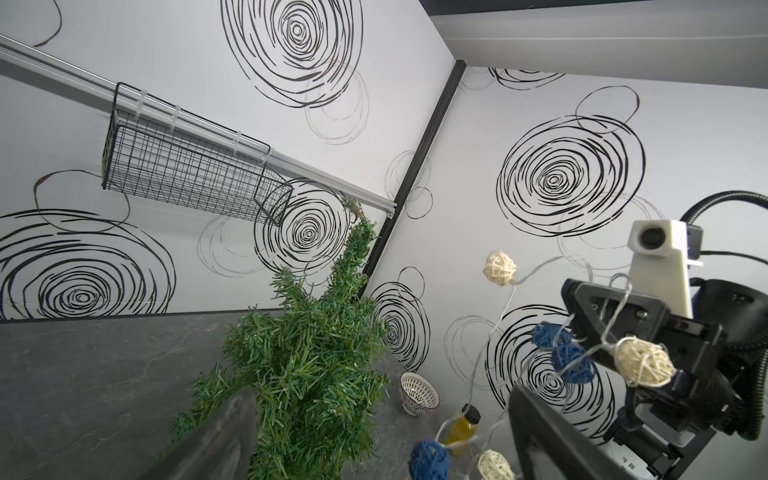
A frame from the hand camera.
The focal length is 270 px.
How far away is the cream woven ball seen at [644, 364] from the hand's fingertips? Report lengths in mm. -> 227 mm
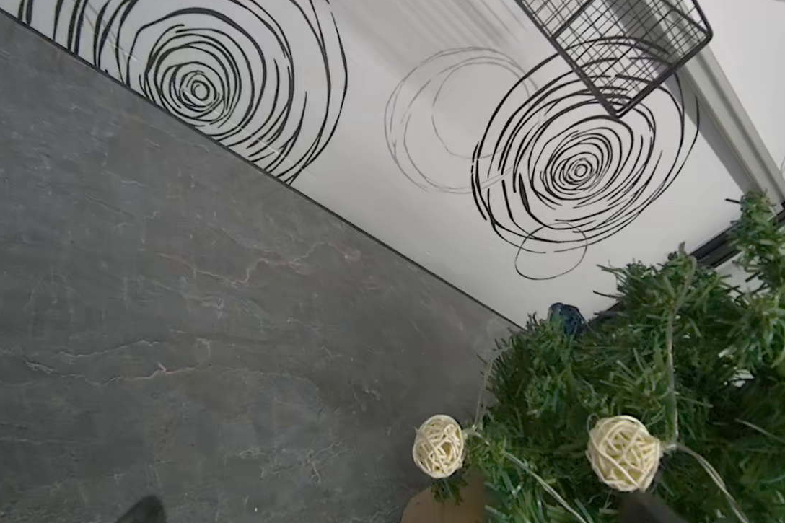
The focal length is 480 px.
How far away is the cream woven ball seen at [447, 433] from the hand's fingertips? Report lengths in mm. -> 112 mm
